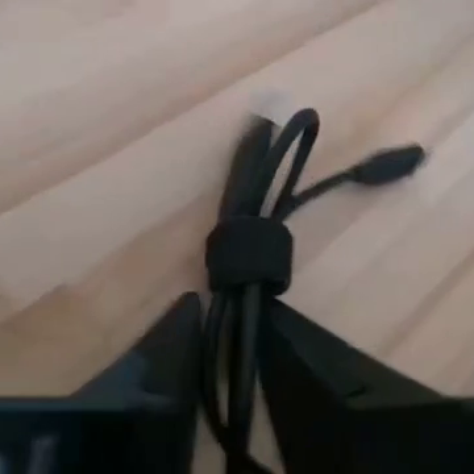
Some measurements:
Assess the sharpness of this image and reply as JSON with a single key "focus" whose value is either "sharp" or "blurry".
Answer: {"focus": "blurry"}
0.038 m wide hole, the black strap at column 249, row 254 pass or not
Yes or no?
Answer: yes
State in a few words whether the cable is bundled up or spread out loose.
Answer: Bundled up
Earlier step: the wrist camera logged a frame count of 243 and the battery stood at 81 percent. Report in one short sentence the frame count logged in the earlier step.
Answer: The logged frame count was 243.
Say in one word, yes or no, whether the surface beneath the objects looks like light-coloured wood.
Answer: Yes
